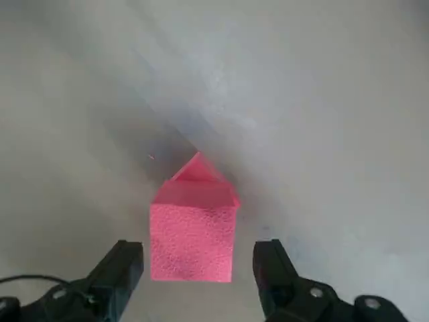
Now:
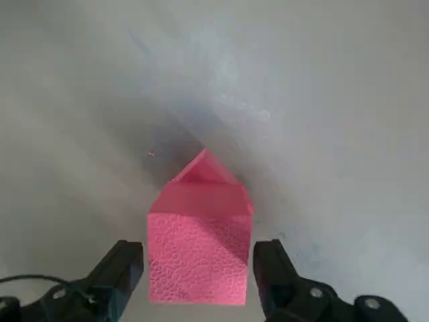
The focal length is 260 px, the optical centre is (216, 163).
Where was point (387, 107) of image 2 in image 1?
[357, 117]
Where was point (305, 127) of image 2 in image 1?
[286, 134]
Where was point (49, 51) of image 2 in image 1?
[59, 65]
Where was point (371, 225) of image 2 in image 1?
[346, 221]
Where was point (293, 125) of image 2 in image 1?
[276, 131]
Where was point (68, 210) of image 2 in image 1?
[72, 209]
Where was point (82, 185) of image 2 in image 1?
[86, 185]
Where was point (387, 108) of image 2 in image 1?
[358, 117]
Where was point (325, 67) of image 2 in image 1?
[303, 81]
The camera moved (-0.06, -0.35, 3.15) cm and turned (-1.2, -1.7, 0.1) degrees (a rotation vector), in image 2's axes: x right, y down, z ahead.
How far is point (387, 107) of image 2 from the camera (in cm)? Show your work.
Match in image 1: (357, 117)
Lens distortion: small
With the camera's turn undone = (357, 117) rotated by (1.2, 1.7, -0.1) degrees = (368, 110)
Shift in x = 368 - 387 = -19 px
Pixels from centre = 368 - 216 = 152 px
Depth = (focal length * move right - pixels from centre * move ahead) / shift = (260 * (-0.06) - 152 * 3.15) / (-19) = (-15.6 - 478.8) / (-19) = -494.4 / (-19) = 26.0 cm
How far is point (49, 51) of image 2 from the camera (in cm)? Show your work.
Match in image 1: (59, 65)
Lens distortion: small
With the camera's turn undone = (59, 65) rotated by (1.2, 1.7, -0.1) degrees = (68, 61)
Shift in x = 68 - 49 = 19 px
Pixels from centre = 68 - 216 = -148 px
Depth = (focal length * move right - pixels from centre * move ahead) / shift = (260 * (-0.06) - (-148) * 3.15) / 19 = (-15.6 - (-466.2)) / 19 = 450.6 / 19 = 23.7 cm
